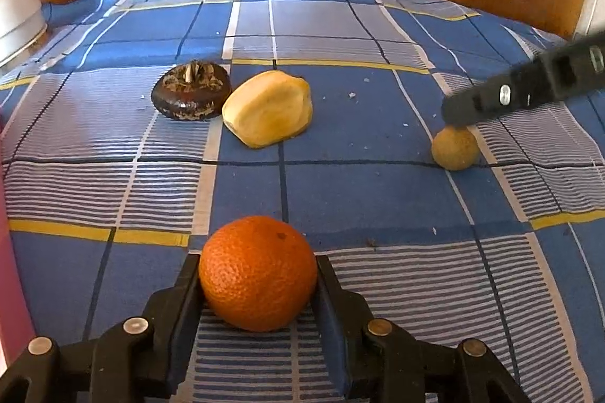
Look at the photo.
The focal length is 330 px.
Suppose two copies of the dark brown fruit located at (192,90) slid sideways at the same speed in opposite directions. Which way, left or right, is the one that exits the photo last going?
Answer:
right
If pixel size alone were used to judge real size, would that method underestimate or overestimate the dark brown fruit located at (192,90) relative to the orange located at (259,273)?
Answer:
underestimate
If the camera moved only as far as the orange located at (259,273) is away, would it still fall short of the dark brown fruit located at (192,90)?
Answer:
yes
